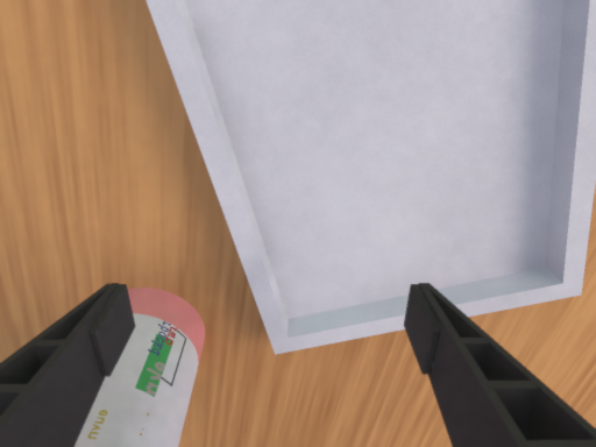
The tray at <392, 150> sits 12.6 cm from the camera.
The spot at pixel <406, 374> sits 17.8 cm from the camera.
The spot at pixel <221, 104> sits 11.8 cm from the camera.
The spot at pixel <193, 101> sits 10.7 cm from the camera.
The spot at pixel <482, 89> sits 11.8 cm from the camera.
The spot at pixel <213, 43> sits 11.0 cm from the camera.
